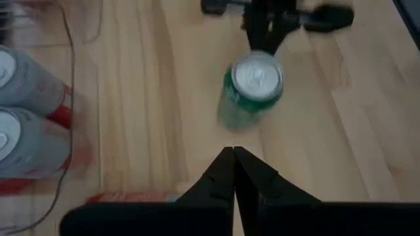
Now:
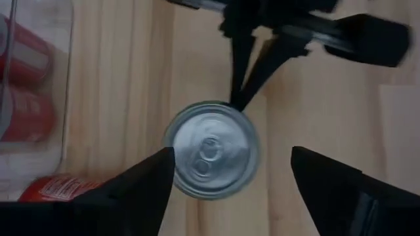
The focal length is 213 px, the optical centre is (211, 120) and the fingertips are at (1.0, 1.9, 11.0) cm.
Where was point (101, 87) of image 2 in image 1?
[125, 121]
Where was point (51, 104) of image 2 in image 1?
[87, 140]
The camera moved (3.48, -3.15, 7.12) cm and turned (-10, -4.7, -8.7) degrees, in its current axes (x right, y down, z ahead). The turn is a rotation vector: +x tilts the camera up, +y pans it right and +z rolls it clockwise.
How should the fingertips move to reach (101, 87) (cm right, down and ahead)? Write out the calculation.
Same point in image 1: (125, 121)
Lens distortion: small
With the camera's turn undone = (125, 121) rotated by (10, 4.7, 8.7) degrees = (147, 72)
Disparity in x = 147 - 101 = 46 px
Pixels from centre = 147 - 211 = -64 px
Depth = (focal length * move right - pixels from centre * move ahead) / disparity = (213 * 3.48 - (-64) * 7.12) / 46 = (741.24 - (-455.68)) / 46 = 1196.92 / 46 = 26.0 cm
Right of the camera = (x - centre x) * depth / focal length = (101 - 211) * 26.0 / 213 = -13.4 cm
Down from the camera = (y - centre y) * depth / focal length = (87 - 120) * 26.0 / 213 = -4.0 cm
Offset = (right, down, depth) - fingertips = (-13.4, -4.0, 26.0) - (1.0, 1.9, 11.0) = (-14.4, -5.9, 15.0) cm
Is that point where the fingertips would close? no
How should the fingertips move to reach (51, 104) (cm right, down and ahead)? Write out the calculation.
Same point in image 1: (87, 140)
Lens distortion: small
With the camera's turn undone = (87, 140) rotated by (10, 4.7, 8.7) degrees = (110, 86)
Disparity in x = 110 - 51 = 59 px
Pixels from centre = 110 - 211 = -101 px
Depth = (focal length * move right - pixels from centre * move ahead) / disparity = (213 * 3.48 - (-101) * 7.12) / 59 = (741.24 - (-719.12)) / 59 = 1460.36 / 59 = 24.8 cm
Right of the camera ~ -18.9 cm
Down from the camera ~ -1.8 cm
Offset = (right, down, depth) - fingertips = (-18.9, -1.8, 24.8) - (1.0, 1.9, 11.0) = (-19.9, -3.7, 13.8) cm
Is that point where the fingertips would close? no
